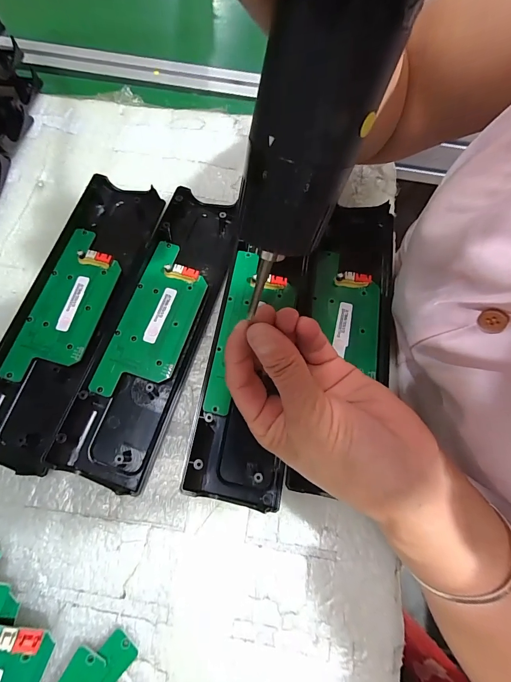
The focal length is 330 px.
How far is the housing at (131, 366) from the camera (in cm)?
26.7
